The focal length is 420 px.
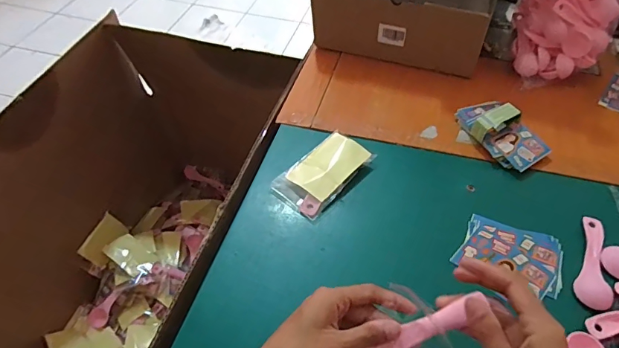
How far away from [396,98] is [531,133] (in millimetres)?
184

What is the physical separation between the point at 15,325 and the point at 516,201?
0.791 m

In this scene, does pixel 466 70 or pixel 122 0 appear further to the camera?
pixel 122 0

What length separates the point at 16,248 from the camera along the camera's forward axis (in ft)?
2.306

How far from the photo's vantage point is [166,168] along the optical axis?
3.312 ft

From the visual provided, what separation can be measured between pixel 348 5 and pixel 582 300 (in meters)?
0.474

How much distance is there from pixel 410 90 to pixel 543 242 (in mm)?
274

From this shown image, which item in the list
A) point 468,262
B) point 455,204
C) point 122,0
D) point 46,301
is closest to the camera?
point 468,262

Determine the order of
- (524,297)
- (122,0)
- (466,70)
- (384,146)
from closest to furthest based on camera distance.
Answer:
(524,297)
(384,146)
(466,70)
(122,0)

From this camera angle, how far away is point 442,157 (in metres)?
0.526

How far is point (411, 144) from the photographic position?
0.541m

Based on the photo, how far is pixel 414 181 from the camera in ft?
1.646

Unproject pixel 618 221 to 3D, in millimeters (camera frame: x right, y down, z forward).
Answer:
(347, 54, 446)

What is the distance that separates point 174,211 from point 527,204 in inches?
29.23

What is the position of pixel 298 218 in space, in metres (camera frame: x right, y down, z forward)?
(-0.011, 0.049, 0.469)

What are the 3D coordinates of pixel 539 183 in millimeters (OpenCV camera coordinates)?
(279, 11, 492)

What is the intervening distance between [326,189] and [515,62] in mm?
365

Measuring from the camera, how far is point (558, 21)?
564 mm

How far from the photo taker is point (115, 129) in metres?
0.852

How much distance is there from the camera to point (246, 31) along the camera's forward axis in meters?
2.192

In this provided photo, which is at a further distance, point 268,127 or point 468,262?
point 268,127

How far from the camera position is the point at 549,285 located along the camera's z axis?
406 millimetres

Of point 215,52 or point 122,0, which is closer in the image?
point 215,52
